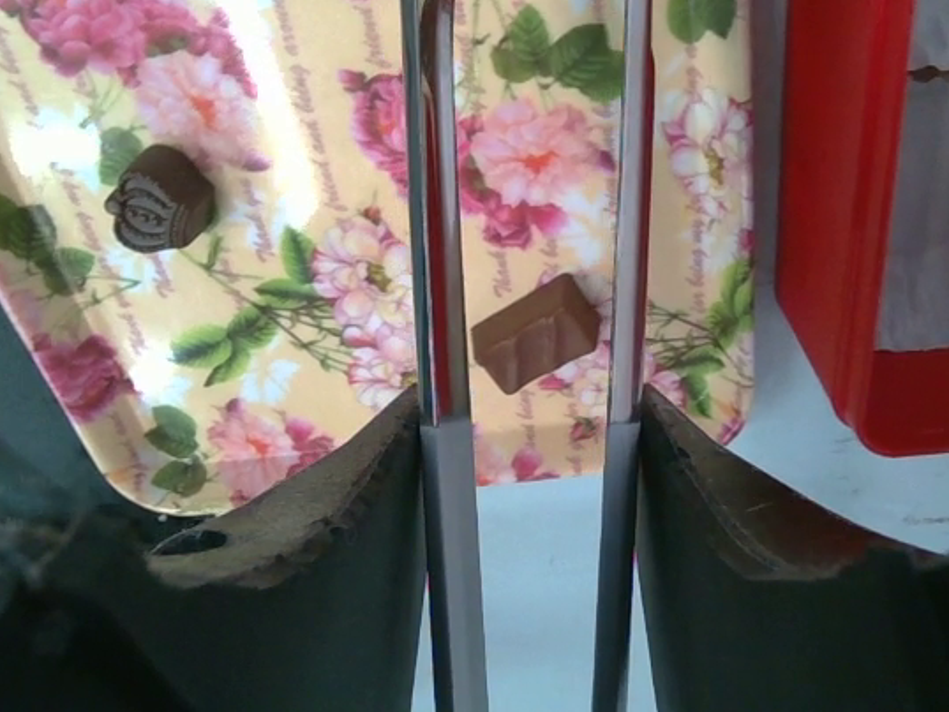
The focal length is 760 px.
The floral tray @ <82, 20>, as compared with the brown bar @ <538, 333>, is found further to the left in the image.
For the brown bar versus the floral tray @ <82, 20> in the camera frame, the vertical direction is down.
